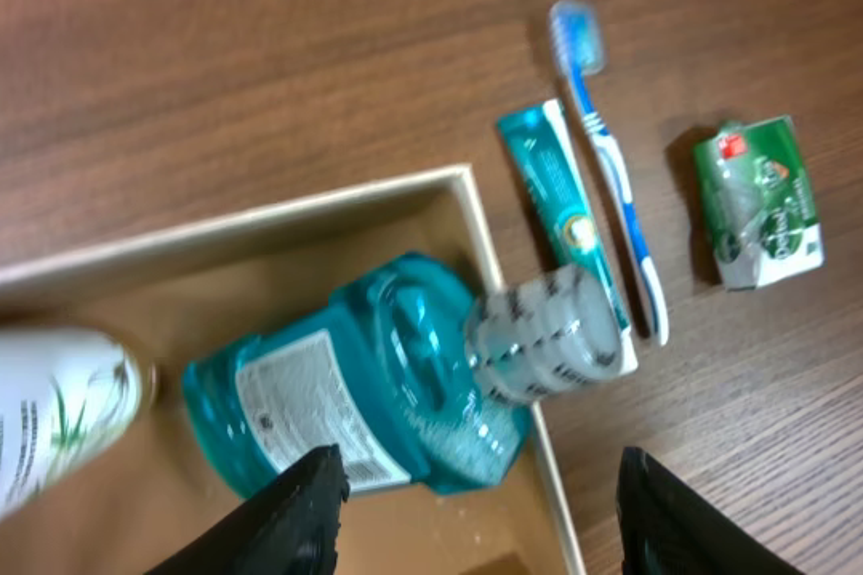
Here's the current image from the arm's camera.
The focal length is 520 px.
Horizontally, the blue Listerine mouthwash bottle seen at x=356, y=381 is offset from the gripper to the left.
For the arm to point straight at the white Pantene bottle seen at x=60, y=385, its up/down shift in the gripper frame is 2.3 centimetres down.
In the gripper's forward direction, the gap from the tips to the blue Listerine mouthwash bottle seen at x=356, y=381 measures 5.8 centimetres.
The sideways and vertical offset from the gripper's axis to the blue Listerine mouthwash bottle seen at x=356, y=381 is 3.8 centimetres to the left and 2.3 centimetres down.
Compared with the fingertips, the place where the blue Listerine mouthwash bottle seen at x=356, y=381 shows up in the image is higher.
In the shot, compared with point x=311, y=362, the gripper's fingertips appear lower.
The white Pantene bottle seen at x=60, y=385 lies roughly 14.1 centimetres from the fingertips.
